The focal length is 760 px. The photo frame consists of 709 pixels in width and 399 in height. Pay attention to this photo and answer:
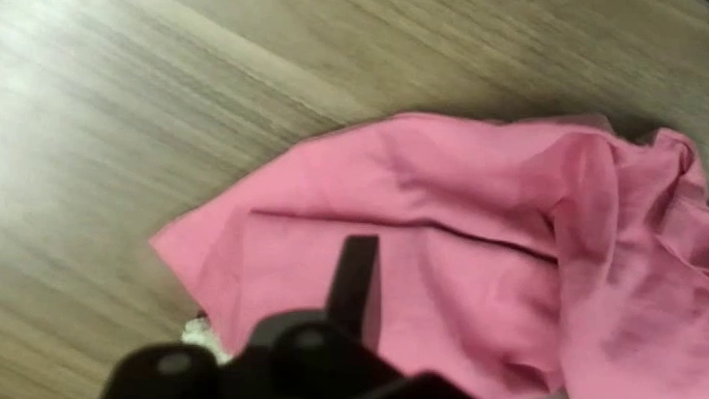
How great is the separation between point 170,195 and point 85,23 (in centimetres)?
7.4

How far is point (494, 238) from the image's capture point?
308 millimetres

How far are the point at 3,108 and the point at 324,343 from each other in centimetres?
24.1

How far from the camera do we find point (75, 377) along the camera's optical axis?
0.346m

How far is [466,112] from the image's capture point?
0.313 m

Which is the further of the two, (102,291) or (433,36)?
(102,291)

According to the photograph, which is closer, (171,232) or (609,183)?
(609,183)

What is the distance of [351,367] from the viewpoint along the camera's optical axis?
0.361 ft

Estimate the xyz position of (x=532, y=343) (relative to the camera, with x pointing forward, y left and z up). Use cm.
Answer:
(32.5, -7.7, -6.2)

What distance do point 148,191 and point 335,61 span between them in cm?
9.3

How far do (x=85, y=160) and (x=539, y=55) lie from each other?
18.8 centimetres

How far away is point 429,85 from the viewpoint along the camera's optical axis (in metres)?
0.309

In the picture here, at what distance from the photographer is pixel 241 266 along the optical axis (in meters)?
0.323

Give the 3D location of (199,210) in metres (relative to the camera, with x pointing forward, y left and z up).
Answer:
(0.321, 0.063, -0.004)

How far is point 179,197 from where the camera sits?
0.322m

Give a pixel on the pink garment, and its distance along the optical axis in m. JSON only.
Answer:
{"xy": [491, 309], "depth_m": 0.320}

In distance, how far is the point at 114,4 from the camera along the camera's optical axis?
0.299 metres
